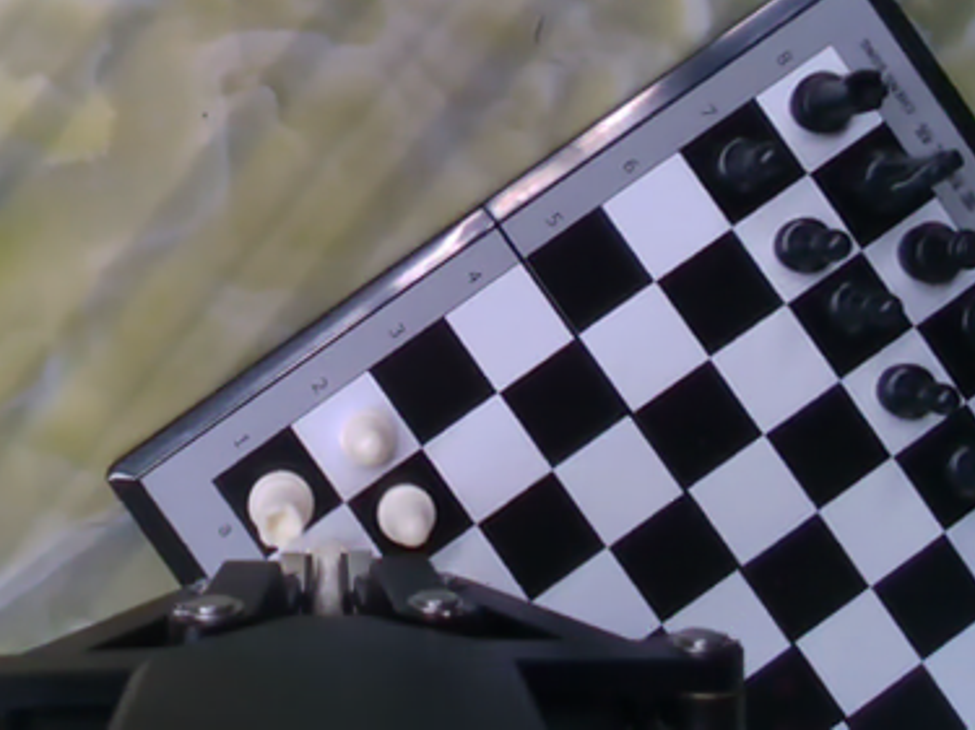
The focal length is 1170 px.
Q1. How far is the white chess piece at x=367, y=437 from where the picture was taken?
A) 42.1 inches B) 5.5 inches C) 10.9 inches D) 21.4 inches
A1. C

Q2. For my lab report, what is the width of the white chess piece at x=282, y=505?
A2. 0.6 inches

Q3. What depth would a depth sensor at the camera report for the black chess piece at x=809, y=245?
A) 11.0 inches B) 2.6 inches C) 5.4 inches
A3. A

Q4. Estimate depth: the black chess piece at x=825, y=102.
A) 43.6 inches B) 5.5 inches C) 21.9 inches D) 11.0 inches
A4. D

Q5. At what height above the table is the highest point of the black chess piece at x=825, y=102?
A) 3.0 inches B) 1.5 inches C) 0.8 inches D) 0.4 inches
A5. B

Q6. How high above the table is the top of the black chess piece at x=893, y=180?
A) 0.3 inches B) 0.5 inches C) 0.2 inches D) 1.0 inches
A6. D

